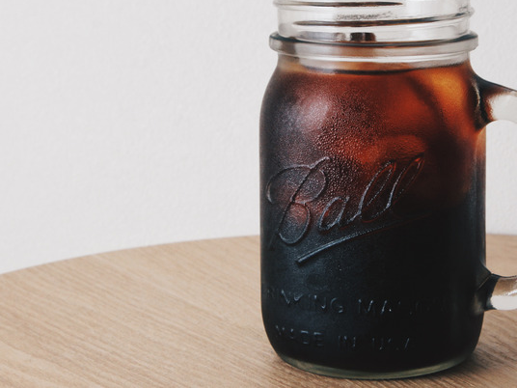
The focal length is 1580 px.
estimated depth of the embossed 'ball' logo @ [335, 207]: 53.5 cm.
lens-to-jar mouth opening @ [374, 11] distance: 53.2 cm.
est. distance the glass mason jar mug @ [388, 181] to the jar lip @ [373, 49]: 4.4 cm.
lens-to-glass mason jar mug @ [388, 181] distance: 52.9 cm.
real distance the embossed 'ball' logo @ [335, 207] to the point at [348, 170]: 1.4 cm.
line length the jar mouth opening @ [374, 11] to the jar base @ [367, 373]: 12.5 cm.
3D distance between the point at [353, 200] and the point at [394, 210]: 1.4 cm.
